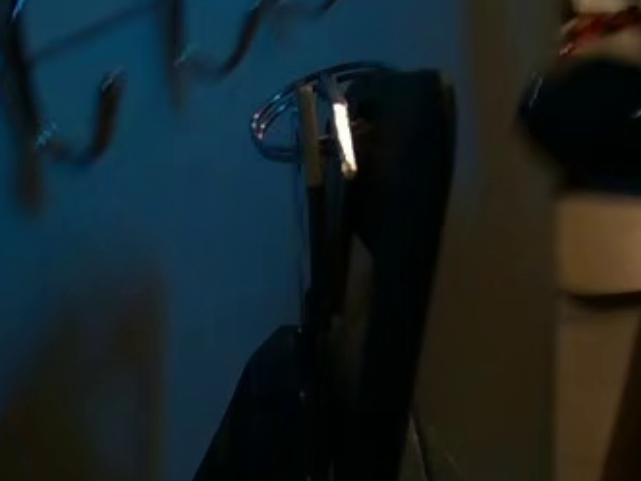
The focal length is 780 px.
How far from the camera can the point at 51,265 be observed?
0.13m

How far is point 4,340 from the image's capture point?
121 mm

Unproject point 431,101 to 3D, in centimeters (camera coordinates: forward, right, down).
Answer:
(6.8, 1.0, -1.2)

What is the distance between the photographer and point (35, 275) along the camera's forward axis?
125mm

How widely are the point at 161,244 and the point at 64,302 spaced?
1.05 inches

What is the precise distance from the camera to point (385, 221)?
2.75 inches

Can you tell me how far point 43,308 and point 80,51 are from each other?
0.04 metres

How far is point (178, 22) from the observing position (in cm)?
14.6

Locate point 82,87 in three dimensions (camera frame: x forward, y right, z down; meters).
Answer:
(0.126, -0.039, -0.025)

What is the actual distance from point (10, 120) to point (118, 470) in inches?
2.88

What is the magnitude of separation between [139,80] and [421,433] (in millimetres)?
88

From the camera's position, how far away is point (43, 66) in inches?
4.65

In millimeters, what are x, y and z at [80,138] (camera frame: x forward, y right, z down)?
(128, -40, -17)

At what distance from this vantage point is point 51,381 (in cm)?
13.1

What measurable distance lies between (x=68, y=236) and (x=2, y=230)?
1.4cm

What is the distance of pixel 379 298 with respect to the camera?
0.07 m

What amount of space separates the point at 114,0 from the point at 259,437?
8.4cm

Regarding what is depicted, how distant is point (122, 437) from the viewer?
15.0cm
